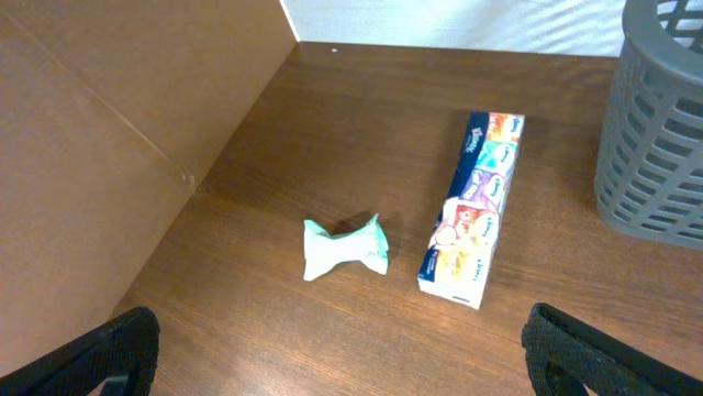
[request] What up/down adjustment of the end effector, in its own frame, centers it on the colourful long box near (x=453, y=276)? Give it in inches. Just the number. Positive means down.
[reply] 7.2
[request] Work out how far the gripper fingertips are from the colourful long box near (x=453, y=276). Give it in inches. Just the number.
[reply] 13.1
